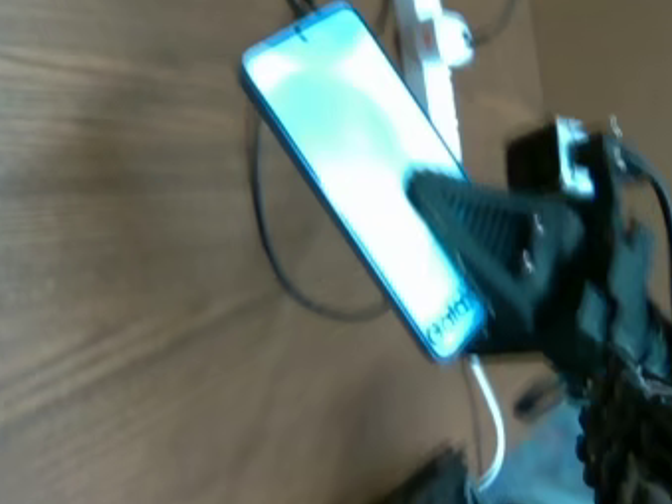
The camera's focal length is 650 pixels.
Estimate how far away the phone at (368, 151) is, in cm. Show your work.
Physical span: about 16.0 cm
Edge pixels: (287, 29), (482, 323)
Span in pixels = sqrt((482 - 287)^2 + (323 - 29)^2) = 353 px
Depth = focal length * physical span / span in pixels = 650 * 16.0 / 353 = 29.5 cm
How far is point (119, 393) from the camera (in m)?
0.38
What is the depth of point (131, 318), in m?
0.39
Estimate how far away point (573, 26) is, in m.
0.95
